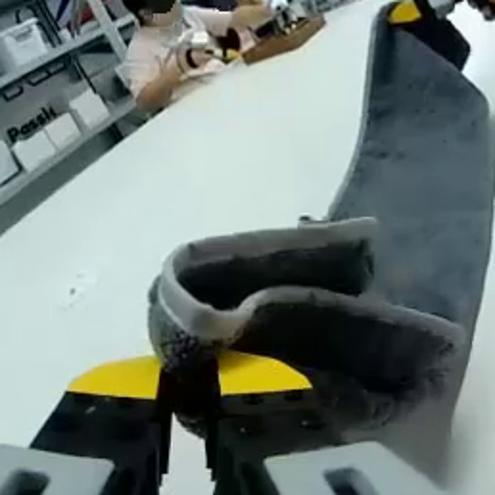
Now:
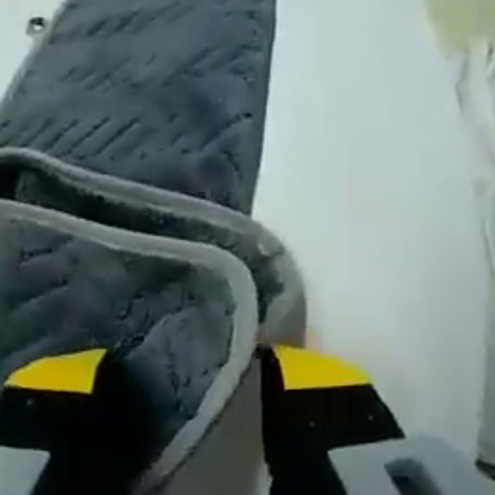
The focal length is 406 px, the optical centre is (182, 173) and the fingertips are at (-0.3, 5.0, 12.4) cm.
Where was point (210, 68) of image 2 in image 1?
[445, 280]
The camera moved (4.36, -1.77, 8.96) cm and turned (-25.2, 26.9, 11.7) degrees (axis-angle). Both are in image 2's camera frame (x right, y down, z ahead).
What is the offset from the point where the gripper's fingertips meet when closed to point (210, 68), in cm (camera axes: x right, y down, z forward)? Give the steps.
In image 1: (445, 280)
Lens distortion: too large to triangulate
Depth ≈ 21.3 cm
Right of the camera ≈ 1.5 cm
Down from the camera ≈ -5.7 cm
From the fingertips = (right, down, depth) - fingertips = (1.5, -5.7, 21.3) - (-0.3, 5.0, 12.4) = (1.8, -10.7, 8.9) cm
Between the fingers? no
